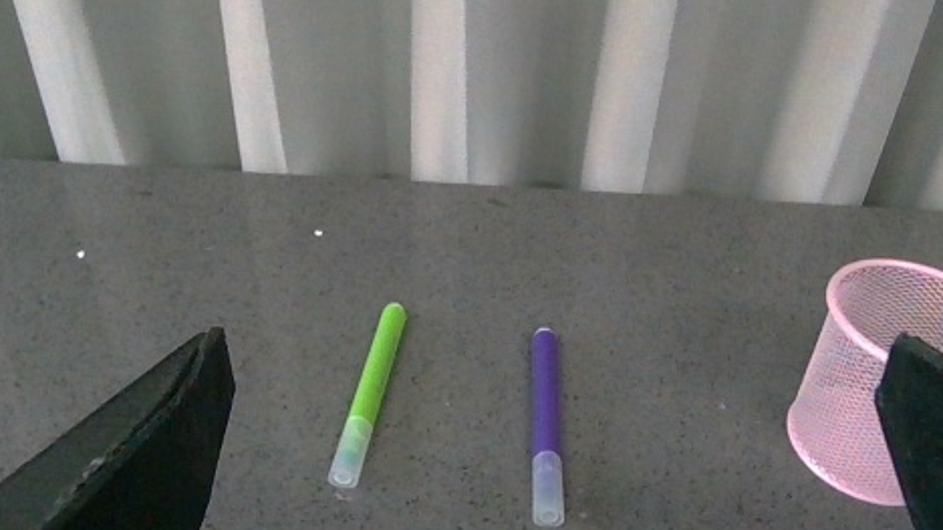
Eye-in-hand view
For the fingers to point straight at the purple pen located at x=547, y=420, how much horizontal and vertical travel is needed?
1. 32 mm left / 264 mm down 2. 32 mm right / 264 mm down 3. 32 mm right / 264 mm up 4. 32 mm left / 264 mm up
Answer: 2. 32 mm right / 264 mm down
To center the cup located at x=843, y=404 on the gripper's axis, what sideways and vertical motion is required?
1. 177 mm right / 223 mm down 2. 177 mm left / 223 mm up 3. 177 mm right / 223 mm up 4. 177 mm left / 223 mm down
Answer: 1. 177 mm right / 223 mm down
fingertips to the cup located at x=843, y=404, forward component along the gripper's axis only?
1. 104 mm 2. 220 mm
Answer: 2. 220 mm
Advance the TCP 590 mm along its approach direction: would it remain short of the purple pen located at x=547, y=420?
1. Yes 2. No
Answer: 2. No
